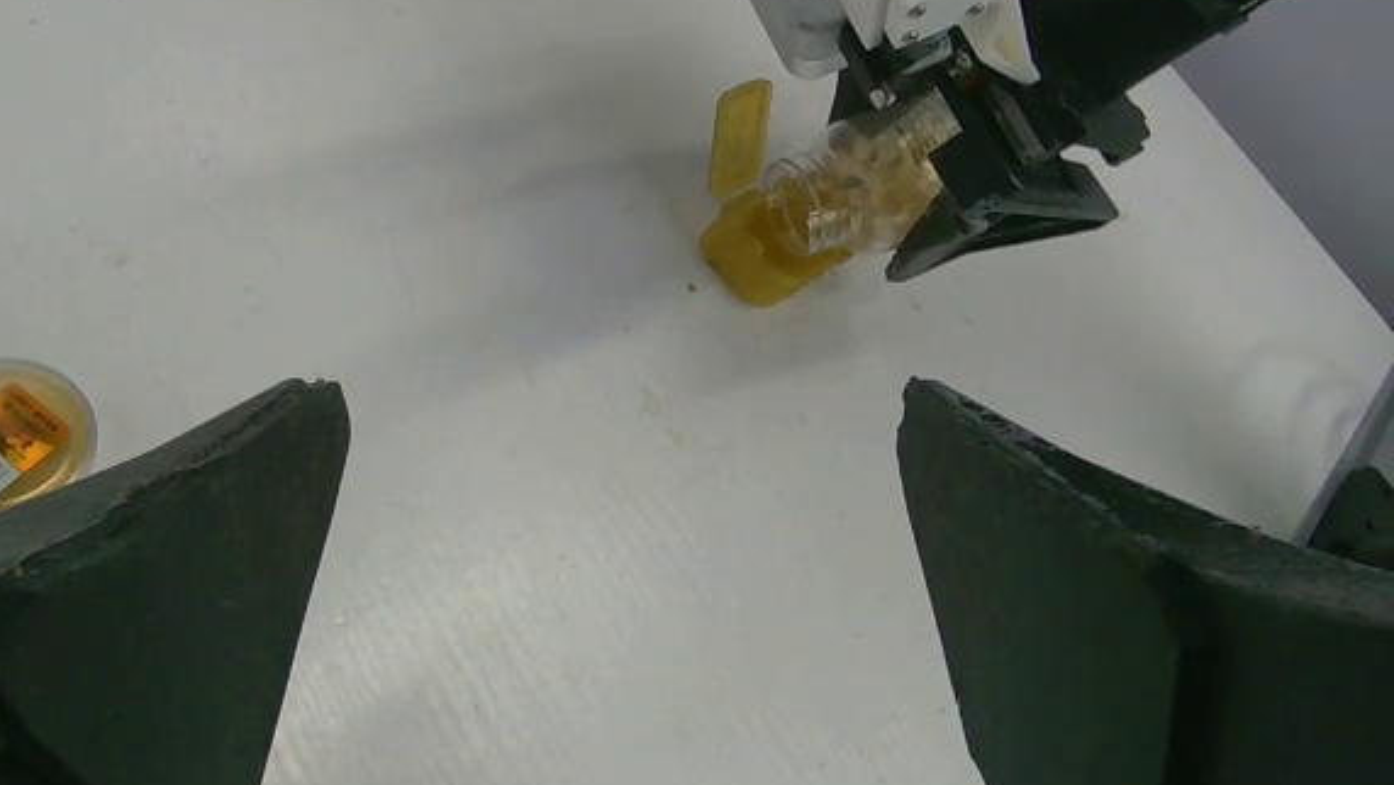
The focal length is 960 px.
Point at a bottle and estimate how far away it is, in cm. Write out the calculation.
Location: (844, 196)
Edges: (844, 120), (885, 248)
Span in pixels = √((885 − 844)² + (248 − 120)²) = 134 px
Physical span ≈ 4.7 cm
Depth = focal length × physical span / span in pixels = 960 × 4.7 / 134 = 33.7 cm
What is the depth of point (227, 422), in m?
0.119
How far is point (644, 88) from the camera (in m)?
0.390
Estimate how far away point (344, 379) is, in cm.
26.9
